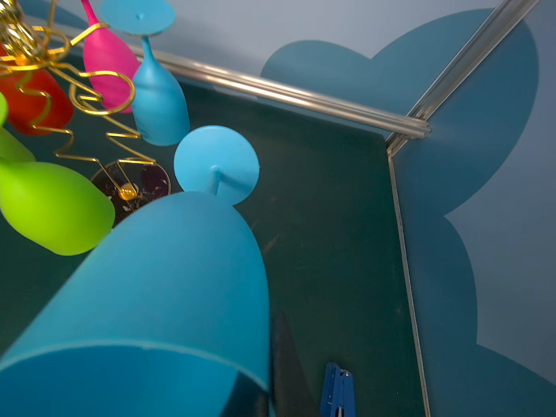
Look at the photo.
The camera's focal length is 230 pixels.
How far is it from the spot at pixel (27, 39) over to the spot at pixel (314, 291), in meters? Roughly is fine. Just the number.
0.50
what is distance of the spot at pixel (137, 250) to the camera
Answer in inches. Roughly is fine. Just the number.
3
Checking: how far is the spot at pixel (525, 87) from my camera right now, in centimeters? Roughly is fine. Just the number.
39
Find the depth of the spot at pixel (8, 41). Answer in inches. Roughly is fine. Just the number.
8
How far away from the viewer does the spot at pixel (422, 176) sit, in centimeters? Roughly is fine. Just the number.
60
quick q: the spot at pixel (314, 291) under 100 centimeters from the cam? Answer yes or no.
Yes.
